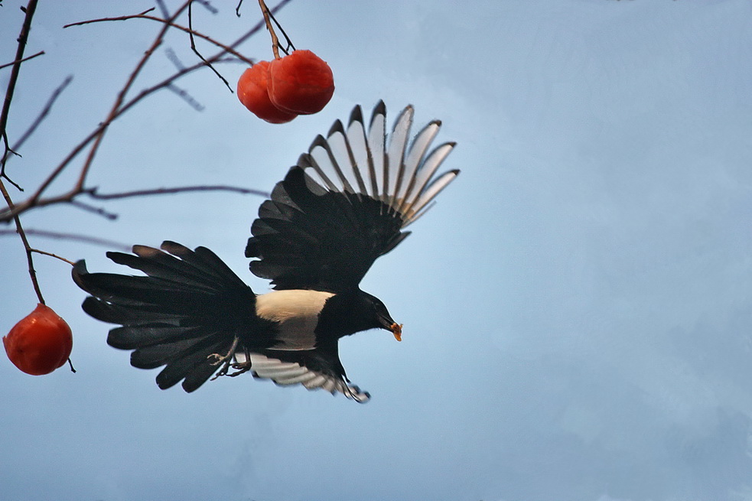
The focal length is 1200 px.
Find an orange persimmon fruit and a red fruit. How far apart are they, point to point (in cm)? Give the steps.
Orange persimmon fruit: pixel (301, 82), depth ≈ 112.0 cm
Red fruit: pixel (39, 342), depth ≈ 114.2 cm
Offset across the image ≈ 35.0 cm
Depth offset = 114.2 - 112.0 = 2.2 cm
Distance = √(offset across the image² + depth offset²) = √(35.0² + 2.2²) = 35.1 cm
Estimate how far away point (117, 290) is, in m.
1.426
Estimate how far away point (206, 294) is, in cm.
151.1
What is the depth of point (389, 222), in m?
1.573
